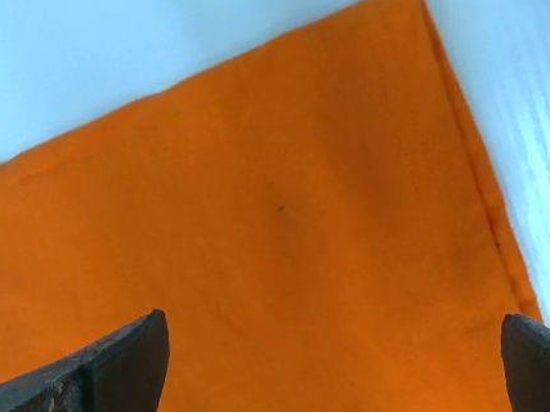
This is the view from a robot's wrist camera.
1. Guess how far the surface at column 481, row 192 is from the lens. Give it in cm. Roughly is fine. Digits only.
19
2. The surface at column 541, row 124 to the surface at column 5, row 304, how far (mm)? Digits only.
236
